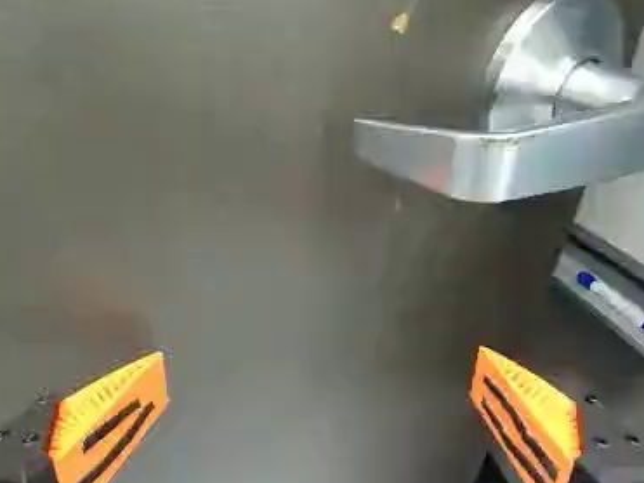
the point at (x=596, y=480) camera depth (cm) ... 11
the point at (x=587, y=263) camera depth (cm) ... 68
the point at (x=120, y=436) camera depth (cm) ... 15
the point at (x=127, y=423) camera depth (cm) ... 16
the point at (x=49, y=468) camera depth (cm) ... 11
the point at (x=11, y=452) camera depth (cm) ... 10
